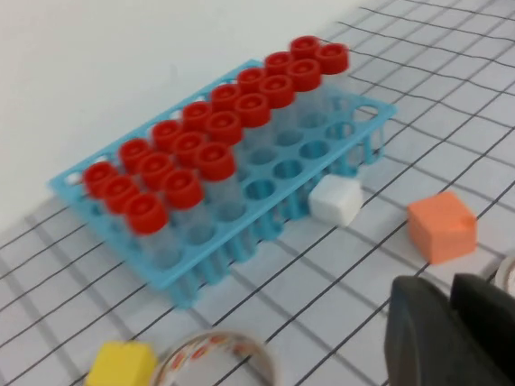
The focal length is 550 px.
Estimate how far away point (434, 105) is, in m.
0.60
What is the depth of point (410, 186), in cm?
50.8
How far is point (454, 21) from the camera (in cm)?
75.4
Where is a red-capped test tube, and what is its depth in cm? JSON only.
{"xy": [181, 186], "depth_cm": 40.0}
